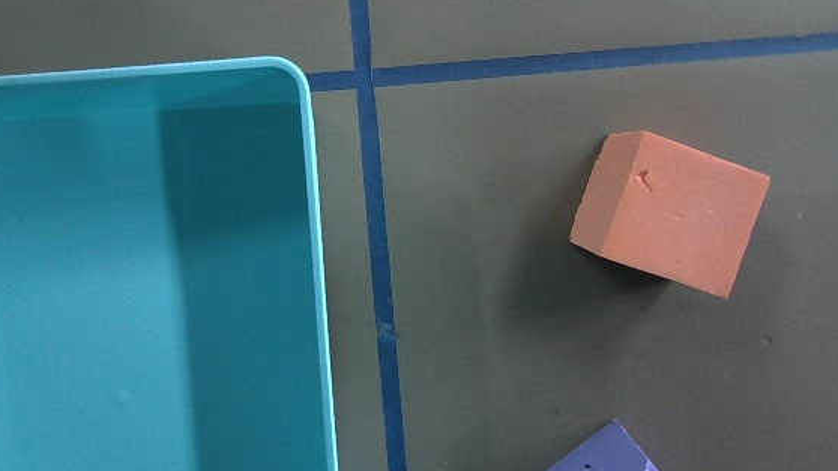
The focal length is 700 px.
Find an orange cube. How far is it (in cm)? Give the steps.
Location: (670, 212)
Edges: (588, 181), (748, 238)
Size in the image = sqrt((748 - 588)**2 + (238 - 181)**2) = 170 px
True size ~ 8.0 cm
Depth = focal length * true size / size in the image = 700 * 8.0 / 170 = 32.9 cm
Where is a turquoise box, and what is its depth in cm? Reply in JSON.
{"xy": [114, 297], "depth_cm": 36.7}
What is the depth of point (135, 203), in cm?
36.6
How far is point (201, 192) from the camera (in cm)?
36.7
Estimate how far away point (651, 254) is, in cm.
31.7
